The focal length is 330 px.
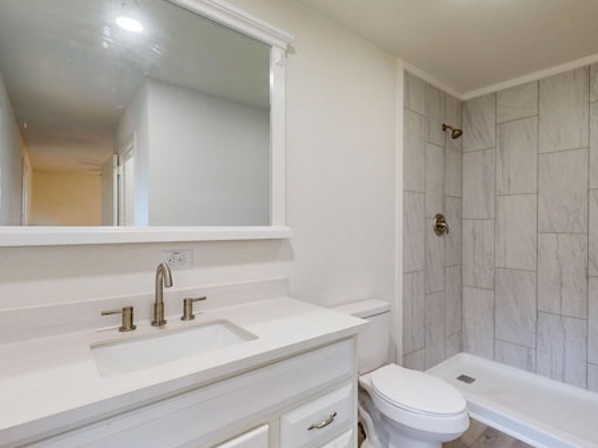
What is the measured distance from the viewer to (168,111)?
136cm

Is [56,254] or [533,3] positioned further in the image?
[533,3]

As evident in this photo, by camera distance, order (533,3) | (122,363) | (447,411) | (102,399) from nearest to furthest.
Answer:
(102,399)
(122,363)
(447,411)
(533,3)

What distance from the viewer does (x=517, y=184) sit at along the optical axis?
2.35m

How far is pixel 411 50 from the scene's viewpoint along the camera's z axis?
203cm

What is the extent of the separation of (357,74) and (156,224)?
1.36 meters

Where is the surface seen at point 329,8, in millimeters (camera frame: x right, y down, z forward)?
(159, -1087, 1679)

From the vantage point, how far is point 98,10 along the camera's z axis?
1180mm

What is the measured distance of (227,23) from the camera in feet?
4.60

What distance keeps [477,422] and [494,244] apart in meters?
1.25

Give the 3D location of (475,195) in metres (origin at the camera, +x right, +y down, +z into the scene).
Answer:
(1.43, -0.23, 2.58)

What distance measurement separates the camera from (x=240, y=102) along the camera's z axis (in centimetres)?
150

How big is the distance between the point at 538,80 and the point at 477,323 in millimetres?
1864

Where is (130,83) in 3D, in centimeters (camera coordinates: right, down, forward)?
(-60, -51, 126)

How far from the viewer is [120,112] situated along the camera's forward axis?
1261 mm

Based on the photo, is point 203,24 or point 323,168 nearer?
point 203,24

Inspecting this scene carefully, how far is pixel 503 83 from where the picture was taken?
240 cm

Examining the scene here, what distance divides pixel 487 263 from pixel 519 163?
790mm

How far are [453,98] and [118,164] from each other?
2422 mm

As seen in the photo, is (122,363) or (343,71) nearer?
(122,363)

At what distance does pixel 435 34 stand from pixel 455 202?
1.27m

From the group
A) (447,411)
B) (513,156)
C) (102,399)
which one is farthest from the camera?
(513,156)

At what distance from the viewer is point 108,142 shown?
1268mm
